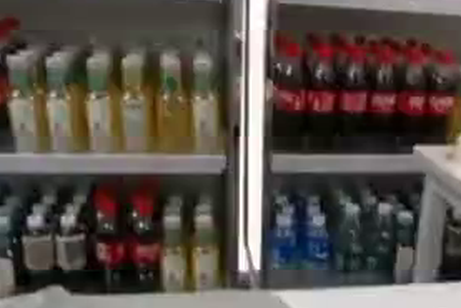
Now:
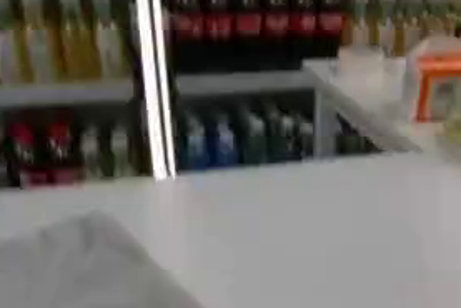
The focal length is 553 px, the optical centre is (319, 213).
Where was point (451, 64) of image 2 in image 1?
out of view
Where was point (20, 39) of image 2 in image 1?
[116, 106]
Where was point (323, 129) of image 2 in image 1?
[431, 220]
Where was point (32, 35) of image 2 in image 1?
[128, 103]
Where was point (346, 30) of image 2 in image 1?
[457, 113]
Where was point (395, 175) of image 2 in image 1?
out of view
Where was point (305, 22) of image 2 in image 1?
[413, 102]
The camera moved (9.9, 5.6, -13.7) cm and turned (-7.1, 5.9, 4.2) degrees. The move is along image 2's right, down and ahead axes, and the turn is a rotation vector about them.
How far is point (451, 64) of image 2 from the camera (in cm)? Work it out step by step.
Same point in image 1: out of view, so can't triangulate
Depth ~ 85.6 cm
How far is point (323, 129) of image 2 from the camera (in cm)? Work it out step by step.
Same point in image 1: (431, 220)
Lens distortion: small
Corrected for the turn = (431, 220) rotated by (7.1, -5.9, -4.2) degrees = (371, 146)
Parallax in x = 371 - 323 = 48 px
Pixels from centre = 371 - 319 = 52 px
Depth = (focal length * move right - pixels from centre * move ahead) / parallax = (553 * 9.9 - 52 * (-13.7)) / 48 = (5474.7 - (-712.4)) / 48 = 6187.1 / 48 = 128.9 cm
